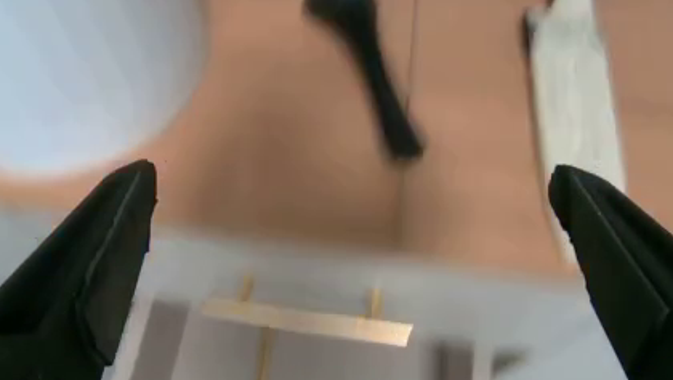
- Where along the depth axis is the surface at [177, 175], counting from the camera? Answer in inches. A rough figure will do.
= 11
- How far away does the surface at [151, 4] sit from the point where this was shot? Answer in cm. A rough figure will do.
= 24
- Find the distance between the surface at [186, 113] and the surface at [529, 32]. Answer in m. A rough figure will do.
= 0.24
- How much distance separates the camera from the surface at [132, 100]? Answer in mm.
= 265
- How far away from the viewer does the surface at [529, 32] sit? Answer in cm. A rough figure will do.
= 37
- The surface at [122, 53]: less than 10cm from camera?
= No
